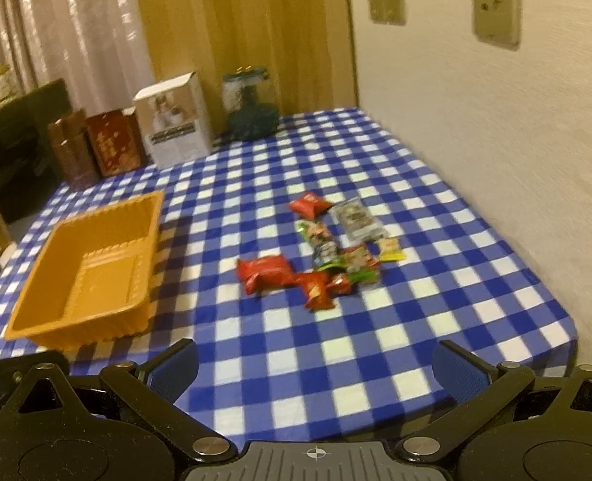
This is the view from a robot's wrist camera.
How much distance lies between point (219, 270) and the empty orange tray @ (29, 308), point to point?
About 27.6cm.
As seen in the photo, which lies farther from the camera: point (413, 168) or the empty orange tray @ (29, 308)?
Point (413, 168).
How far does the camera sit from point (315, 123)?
About 84.9cm.
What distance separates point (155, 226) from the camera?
About 46.4cm.
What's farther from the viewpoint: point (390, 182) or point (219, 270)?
Point (390, 182).
